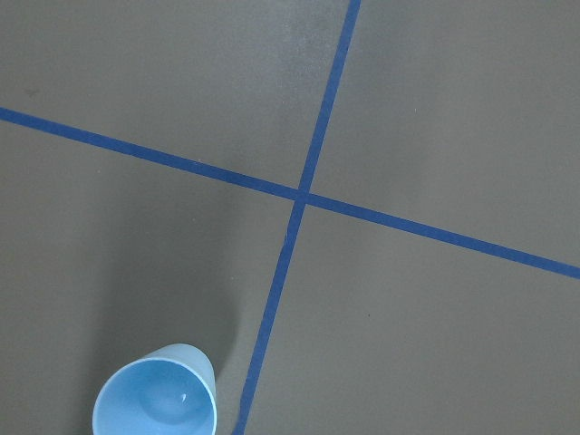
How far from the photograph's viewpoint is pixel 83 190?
35.1 cm

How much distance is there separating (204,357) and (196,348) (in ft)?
0.046

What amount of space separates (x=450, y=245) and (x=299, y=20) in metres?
0.246

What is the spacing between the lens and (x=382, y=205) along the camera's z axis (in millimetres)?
376

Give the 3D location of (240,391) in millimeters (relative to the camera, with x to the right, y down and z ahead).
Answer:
(-42, 149, 354)

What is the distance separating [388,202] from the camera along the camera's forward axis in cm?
37.6

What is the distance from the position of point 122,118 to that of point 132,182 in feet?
0.185

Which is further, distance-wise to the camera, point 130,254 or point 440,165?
point 440,165

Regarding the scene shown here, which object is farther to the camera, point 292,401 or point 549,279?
point 549,279

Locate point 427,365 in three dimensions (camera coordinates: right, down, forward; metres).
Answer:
(0.121, 0.133, 0.370)

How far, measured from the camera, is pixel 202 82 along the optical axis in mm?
367

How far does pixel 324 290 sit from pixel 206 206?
0.127 meters

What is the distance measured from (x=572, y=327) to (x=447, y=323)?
0.398 ft

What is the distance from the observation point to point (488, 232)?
1.258ft

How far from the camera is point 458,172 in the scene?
0.384 metres

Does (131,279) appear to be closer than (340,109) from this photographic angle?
Yes

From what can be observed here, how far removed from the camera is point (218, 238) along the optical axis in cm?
36.0

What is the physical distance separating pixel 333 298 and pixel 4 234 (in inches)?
11.06

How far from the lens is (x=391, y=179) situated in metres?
0.378

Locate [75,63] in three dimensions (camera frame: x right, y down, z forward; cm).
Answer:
(-18.4, -13.0, 35.8)

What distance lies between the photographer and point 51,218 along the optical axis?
347 millimetres
